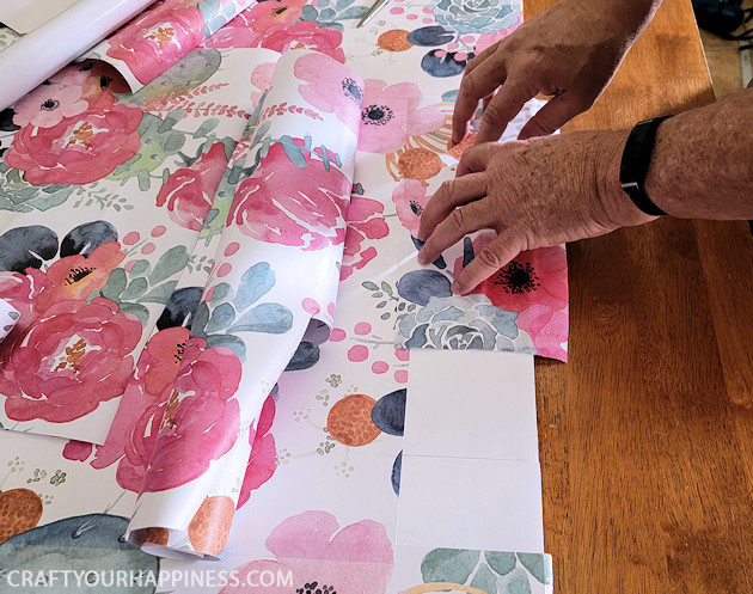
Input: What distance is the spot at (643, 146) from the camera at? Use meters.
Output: Around 0.790 meters.
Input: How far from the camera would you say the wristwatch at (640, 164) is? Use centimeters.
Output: It's roughly 78.9 centimeters from the lens.
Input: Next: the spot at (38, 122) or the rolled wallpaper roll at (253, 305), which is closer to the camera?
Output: The rolled wallpaper roll at (253, 305) is nearer.
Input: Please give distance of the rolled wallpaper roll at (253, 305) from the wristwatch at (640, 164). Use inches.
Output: About 12.9 inches, straight-line.
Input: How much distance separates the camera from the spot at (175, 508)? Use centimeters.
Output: Maybe 73.6 centimeters.
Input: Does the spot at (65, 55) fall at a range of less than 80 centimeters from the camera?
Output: No
